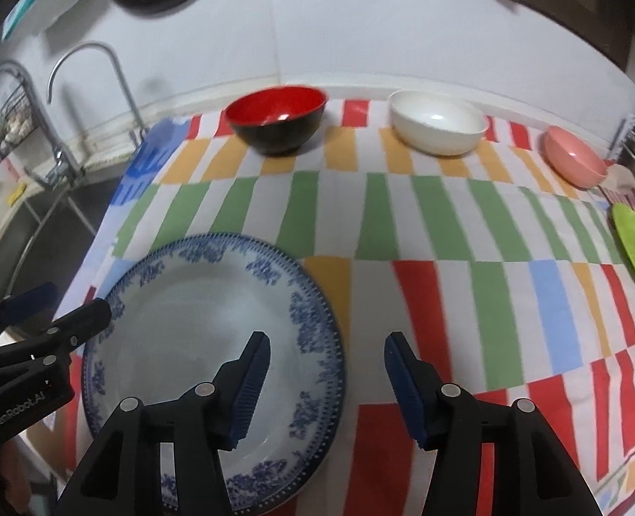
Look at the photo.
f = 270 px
1. Point to a white bowl, then give the depth in metres. If something is missing from the image, reply 'N/A'.
(437, 121), 0.292m
2. Depth-wise, the point at (512, 243) or the point at (368, 356): which comes first?
the point at (368, 356)
3. From the camera, how far is the point at (472, 410)? I need it in metres.
0.059m
4. the depth at the blue plate at (182, 314)? I need it in metres. If something is missing from the image, reply 'N/A'.
0.175m
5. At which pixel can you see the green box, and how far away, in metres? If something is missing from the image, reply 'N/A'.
N/A
